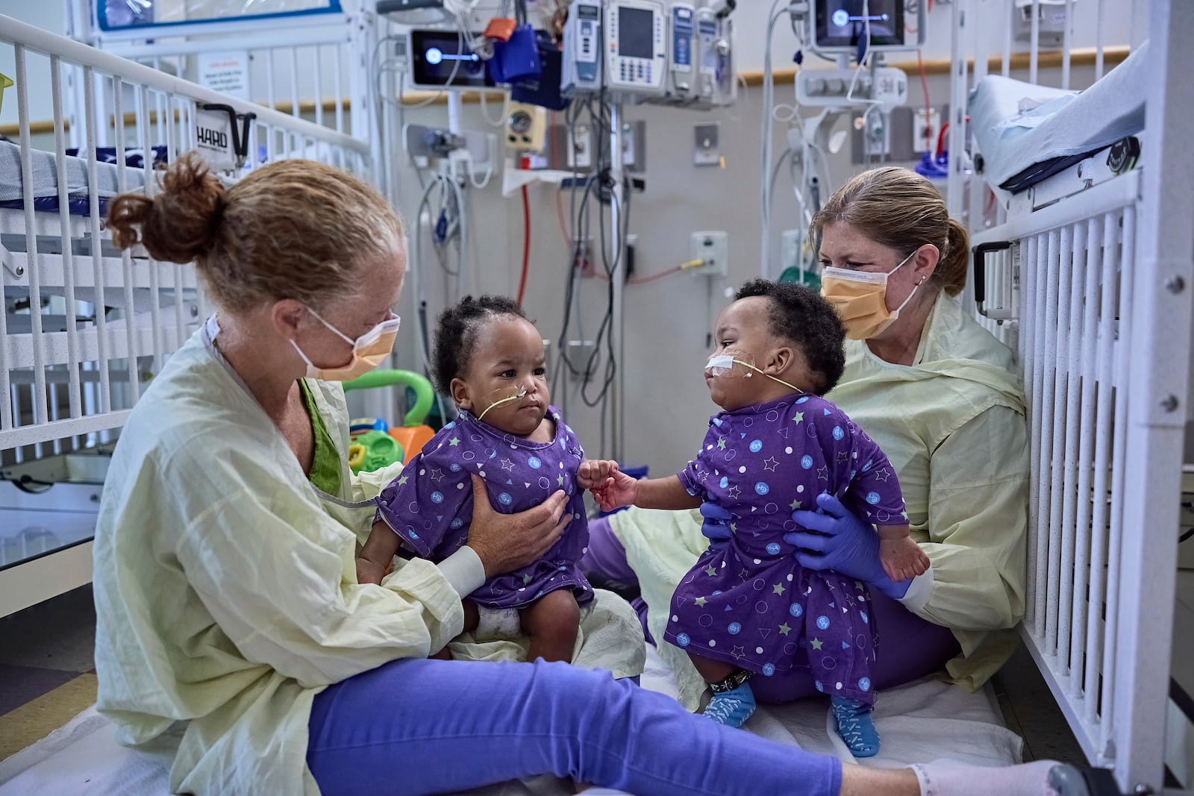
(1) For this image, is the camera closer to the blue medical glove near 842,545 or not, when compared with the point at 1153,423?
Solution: no
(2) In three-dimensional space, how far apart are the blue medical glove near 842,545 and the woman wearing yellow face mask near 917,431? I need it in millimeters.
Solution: 257 mm
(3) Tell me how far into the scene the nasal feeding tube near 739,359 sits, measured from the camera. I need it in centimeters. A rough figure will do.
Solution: 166 cm
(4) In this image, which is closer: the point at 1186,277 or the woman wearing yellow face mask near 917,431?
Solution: the point at 1186,277
